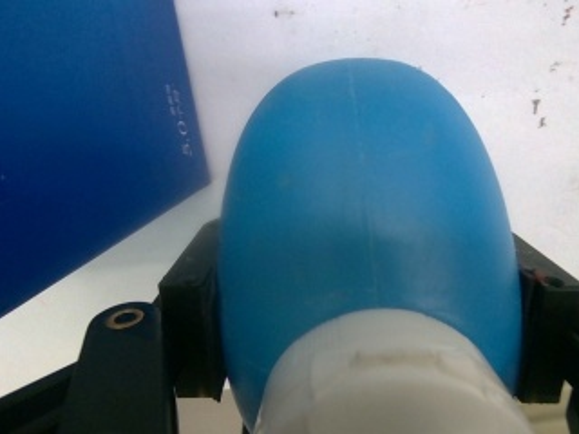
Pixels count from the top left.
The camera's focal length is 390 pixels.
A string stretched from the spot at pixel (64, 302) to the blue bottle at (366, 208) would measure 251 millimetres.
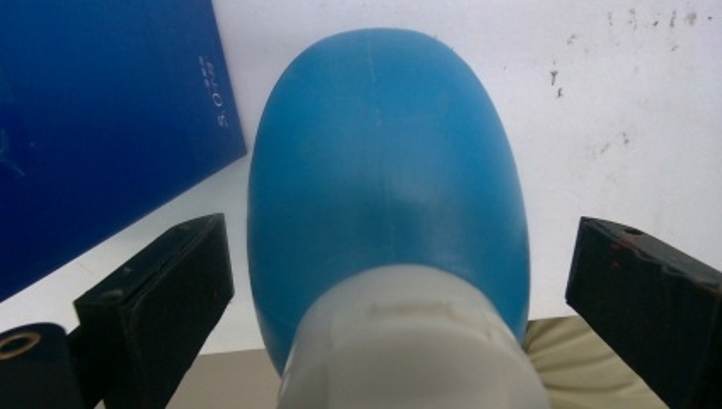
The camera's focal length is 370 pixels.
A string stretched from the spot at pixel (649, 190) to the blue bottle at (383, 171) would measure 244 millimetres.
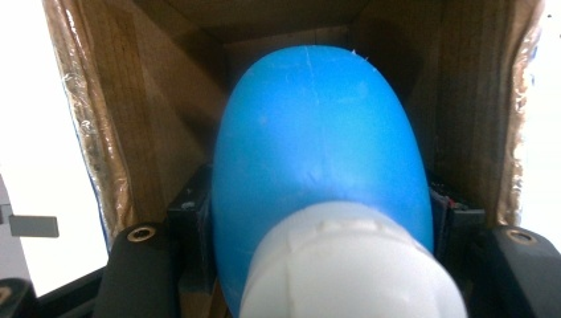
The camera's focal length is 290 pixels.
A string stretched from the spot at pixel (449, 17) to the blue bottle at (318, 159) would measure 64 millimetres.
